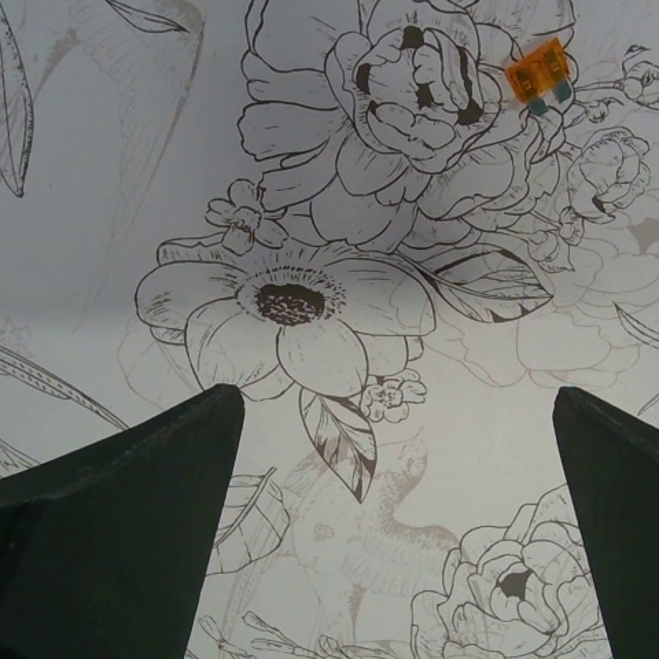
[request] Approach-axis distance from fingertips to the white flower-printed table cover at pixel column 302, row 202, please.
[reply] 6.3 cm from the fingertips.
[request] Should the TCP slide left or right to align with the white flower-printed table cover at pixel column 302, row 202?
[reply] Confirmed: left.
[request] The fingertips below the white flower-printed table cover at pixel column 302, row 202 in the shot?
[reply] Yes.
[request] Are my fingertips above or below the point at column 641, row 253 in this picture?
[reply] In the picture, the fingertips are below the point at column 641, row 253.
